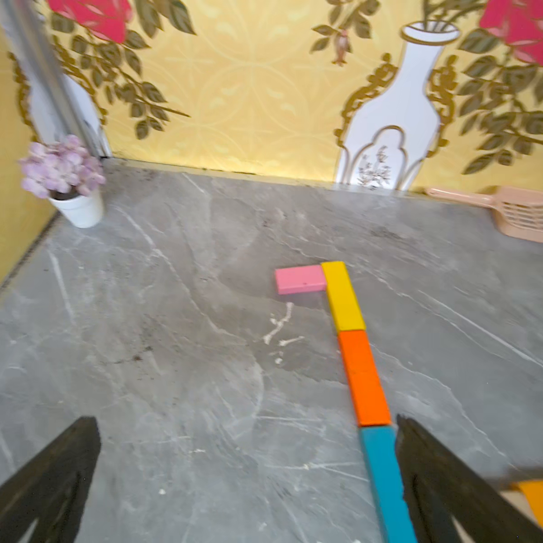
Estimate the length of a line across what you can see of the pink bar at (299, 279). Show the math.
Actual size ~ 6.2 cm
Opposite edges: (276, 282), (325, 277)
Apparent size = sqrt((325 - 276)**2 + (282 - 277)**2) = 49 px
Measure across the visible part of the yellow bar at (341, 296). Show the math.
Actual size ~ 8.7 cm
Opposite edges: (332, 262), (351, 330)
Apparent size = sqrt((351 - 332)**2 + (330 - 262)**2) = 71 px
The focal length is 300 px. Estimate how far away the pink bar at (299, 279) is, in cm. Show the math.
Distance = focal length * actual size / apparent size = 300 * 6.2 / 49 = 38.0 cm
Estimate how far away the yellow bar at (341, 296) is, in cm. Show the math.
Distance = focal length * actual size / apparent size = 300 * 8.7 / 71 = 36.8 cm
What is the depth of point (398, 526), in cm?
24.1
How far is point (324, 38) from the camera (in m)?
0.391
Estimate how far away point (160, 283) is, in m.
0.403
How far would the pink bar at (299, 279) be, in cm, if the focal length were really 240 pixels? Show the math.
Distance = focal length * actual size / apparent size = 240 * 6.2 / 49 = 30.4 cm
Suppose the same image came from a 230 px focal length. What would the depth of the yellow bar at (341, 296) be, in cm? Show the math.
Distance = focal length * actual size / apparent size = 230 * 8.7 / 71 = 28.2 cm
